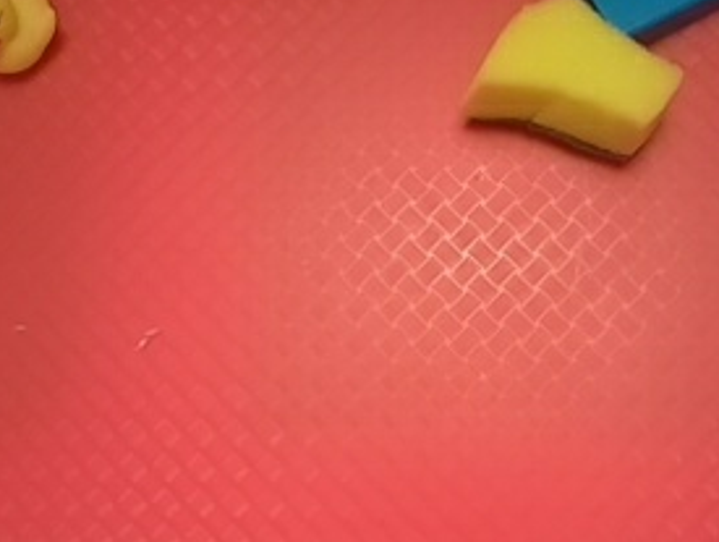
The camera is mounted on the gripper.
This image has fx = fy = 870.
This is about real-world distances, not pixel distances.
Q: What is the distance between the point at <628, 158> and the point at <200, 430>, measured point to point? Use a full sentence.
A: The segment joining the point at <628, 158> and the point at <200, 430> has a length of 0.167 m.
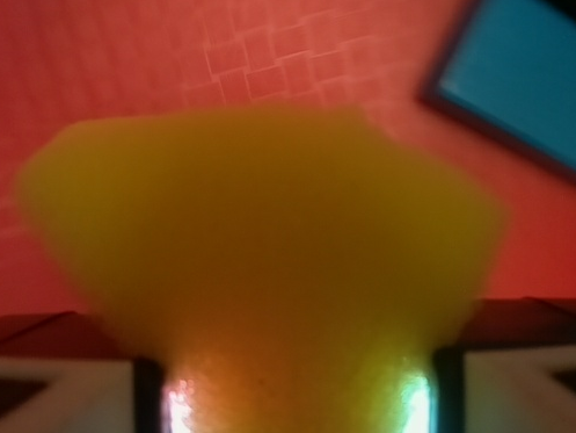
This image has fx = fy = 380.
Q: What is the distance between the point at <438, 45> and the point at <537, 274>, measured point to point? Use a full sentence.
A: The segment joining the point at <438, 45> and the point at <537, 274> has a length of 0.078 m.
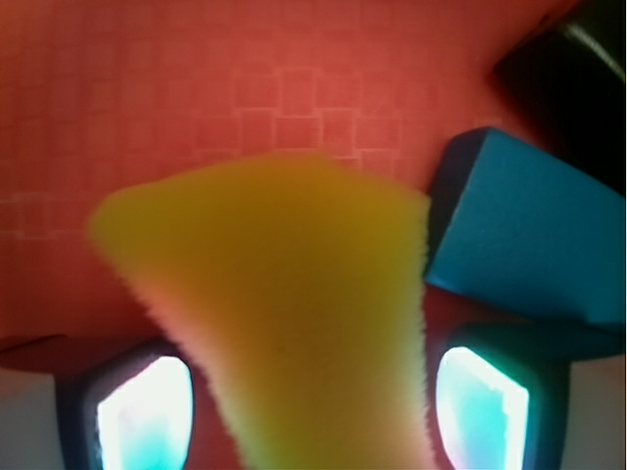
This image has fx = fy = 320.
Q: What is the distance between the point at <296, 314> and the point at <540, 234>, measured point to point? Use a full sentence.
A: The segment joining the point at <296, 314> and the point at <540, 234> has a length of 0.060 m.
